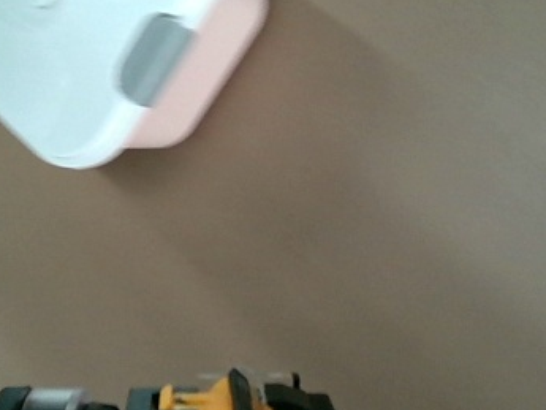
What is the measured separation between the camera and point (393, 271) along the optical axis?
520mm

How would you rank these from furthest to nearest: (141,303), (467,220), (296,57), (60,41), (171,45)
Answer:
(141,303), (296,57), (467,220), (60,41), (171,45)

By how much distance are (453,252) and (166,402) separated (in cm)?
40.4

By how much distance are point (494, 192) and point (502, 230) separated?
0.030m

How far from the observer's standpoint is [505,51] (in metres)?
0.487

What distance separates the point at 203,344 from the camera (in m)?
0.586

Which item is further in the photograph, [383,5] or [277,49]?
[277,49]

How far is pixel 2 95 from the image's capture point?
1.604 feet

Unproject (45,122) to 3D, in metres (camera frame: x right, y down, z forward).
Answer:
(-0.182, -0.066, 0.473)

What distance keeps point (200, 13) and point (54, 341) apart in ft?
1.343

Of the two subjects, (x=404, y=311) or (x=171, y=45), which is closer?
(x=171, y=45)

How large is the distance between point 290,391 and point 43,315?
581 mm

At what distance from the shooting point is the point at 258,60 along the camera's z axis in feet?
1.845

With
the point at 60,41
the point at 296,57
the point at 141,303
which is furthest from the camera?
the point at 141,303

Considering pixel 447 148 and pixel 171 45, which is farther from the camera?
pixel 447 148

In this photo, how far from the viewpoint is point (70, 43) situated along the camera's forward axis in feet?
1.506

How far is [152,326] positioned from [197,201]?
0.443ft

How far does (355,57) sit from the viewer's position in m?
0.529

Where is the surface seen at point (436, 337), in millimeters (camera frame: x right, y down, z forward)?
(129, 107, 508)

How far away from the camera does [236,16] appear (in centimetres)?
51.6

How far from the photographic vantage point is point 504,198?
0.489 meters

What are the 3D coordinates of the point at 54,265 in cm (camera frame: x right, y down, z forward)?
(-24.0, 6.6, 65.5)

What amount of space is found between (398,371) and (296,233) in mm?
142
